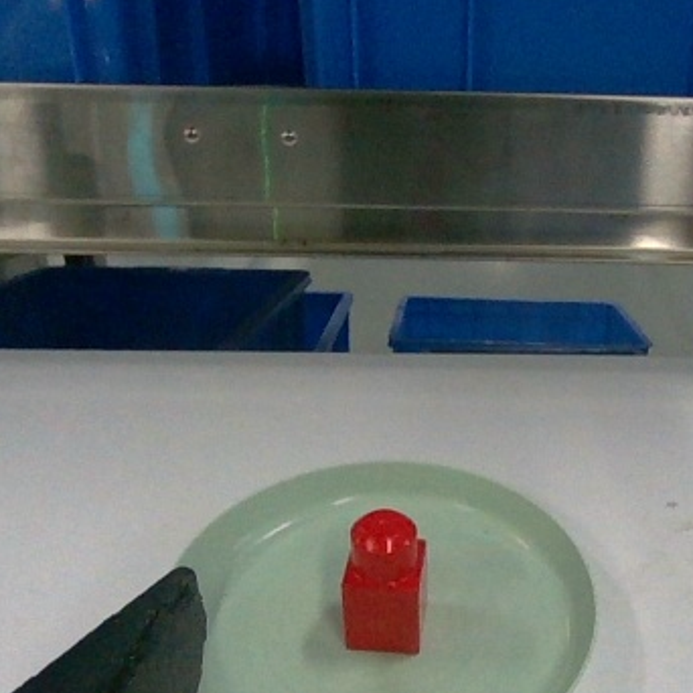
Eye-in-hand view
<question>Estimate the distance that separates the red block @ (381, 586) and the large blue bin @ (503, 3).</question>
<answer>~0.331 meters</answer>
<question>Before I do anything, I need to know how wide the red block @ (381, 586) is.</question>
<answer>~0.032 meters</answer>
